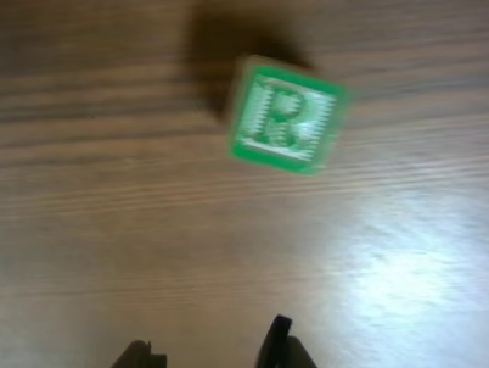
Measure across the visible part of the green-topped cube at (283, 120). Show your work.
Physical size: about 3.1 cm
Edges: (273, 164), (297, 68)
Size in the image = sqrt((297 - 273)^2 + (164 - 68)^2) = 99 px
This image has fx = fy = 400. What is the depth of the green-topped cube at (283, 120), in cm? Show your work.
Depth = focal length * physical size / size in the image = 400 * 3.1 / 99 = 12.5 cm
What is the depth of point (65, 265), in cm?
19.5
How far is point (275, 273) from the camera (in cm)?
19.1
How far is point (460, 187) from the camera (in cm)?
16.7
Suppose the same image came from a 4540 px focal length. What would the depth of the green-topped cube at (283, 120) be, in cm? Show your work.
Depth = focal length * physical size / size in the image = 4540 * 3.1 / 99 = 142.2 cm
